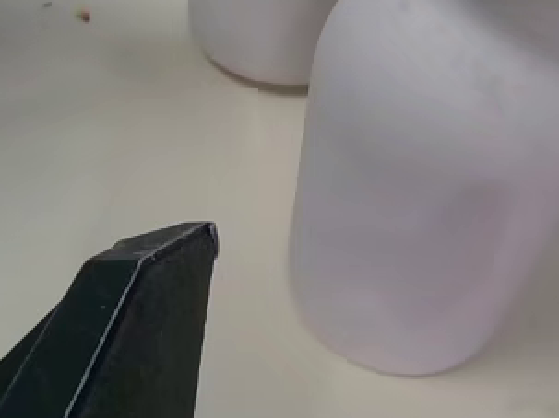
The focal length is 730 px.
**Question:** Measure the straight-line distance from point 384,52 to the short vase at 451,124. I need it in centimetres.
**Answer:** Looks like 2.3 cm.

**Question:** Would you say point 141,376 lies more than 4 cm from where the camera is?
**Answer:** yes

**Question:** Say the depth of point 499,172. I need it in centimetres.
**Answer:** Around 17.5 cm.

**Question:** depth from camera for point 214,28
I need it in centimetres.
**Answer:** Depth: 31.4 cm.

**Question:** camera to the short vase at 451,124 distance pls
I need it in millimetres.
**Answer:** Maybe 168 mm.

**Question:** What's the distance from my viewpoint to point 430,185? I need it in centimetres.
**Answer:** 18.0 cm, roughly.

